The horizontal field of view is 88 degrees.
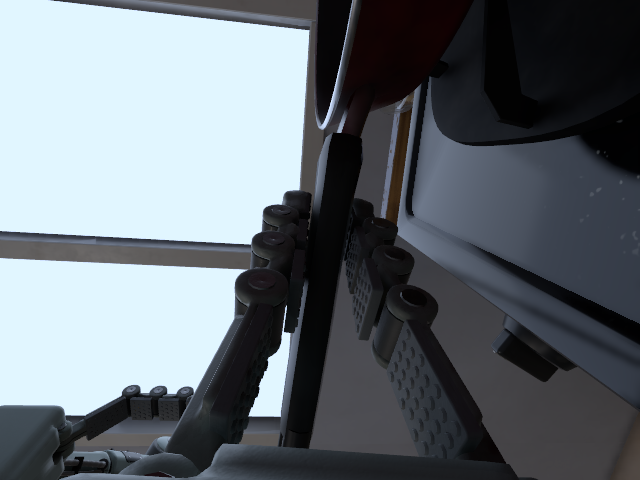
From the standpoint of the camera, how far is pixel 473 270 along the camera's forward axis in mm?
204

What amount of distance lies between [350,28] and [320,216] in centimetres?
6.3

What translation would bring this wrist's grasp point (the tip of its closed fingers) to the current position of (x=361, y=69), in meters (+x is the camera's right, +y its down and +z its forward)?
(0.012, -0.061, -0.026)

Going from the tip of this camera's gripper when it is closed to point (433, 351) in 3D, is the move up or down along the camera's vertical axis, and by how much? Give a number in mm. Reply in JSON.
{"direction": "down", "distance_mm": 30}

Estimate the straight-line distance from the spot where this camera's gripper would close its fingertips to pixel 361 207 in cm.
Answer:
2.0

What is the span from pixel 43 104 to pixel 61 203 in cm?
21.6

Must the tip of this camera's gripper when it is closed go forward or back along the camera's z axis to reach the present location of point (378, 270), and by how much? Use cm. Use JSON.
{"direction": "back", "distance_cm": 4.0}

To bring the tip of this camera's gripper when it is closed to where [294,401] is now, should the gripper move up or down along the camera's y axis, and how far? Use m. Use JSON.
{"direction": "down", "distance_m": 0.063}

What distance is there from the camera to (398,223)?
0.350 metres

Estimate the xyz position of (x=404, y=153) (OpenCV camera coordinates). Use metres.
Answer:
(0.135, -0.138, 0.527)

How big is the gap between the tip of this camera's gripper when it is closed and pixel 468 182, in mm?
130

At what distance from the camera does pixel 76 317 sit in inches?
33.88

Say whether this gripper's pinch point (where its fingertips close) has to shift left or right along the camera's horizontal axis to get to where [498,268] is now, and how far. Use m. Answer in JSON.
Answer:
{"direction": "right", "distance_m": 0.095}

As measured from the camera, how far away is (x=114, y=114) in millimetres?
731

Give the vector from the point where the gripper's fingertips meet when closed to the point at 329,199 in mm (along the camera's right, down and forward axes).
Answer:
(1, -13, -21)

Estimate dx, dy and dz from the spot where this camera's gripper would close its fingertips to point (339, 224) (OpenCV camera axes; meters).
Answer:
(0.005, -0.003, -0.021)

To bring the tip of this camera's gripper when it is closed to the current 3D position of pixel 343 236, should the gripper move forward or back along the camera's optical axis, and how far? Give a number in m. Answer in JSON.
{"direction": "back", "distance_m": 0.020}

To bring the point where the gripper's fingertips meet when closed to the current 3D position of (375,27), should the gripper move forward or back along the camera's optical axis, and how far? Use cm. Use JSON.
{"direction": "back", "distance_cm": 4.1}

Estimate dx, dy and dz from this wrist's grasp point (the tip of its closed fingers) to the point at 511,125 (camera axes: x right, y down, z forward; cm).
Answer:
(9.7, -5.7, 2.3)

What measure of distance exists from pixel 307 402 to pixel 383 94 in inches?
5.25
